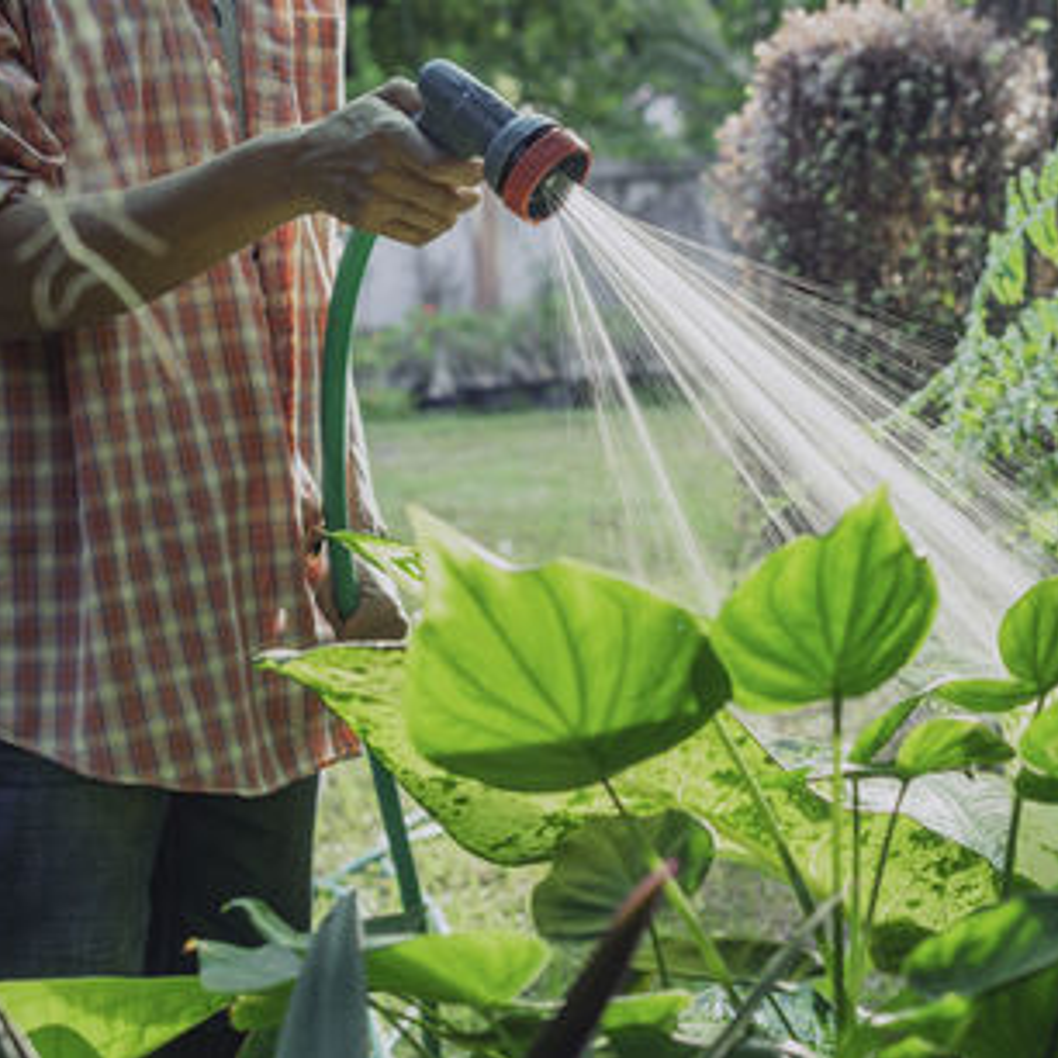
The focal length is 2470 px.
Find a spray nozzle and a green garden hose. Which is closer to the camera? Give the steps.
Spray nozzle: at (503, 140), depth ≈ 209.3 cm
Green garden hose: at (337, 520), depth ≈ 243.9 cm
Comparison: 209.3 < 243.9
Closer: spray nozzle
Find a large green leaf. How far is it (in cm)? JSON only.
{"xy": [644, 793], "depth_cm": 161.6}
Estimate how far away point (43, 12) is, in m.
2.386
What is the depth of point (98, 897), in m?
2.554
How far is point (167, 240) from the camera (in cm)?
229.6
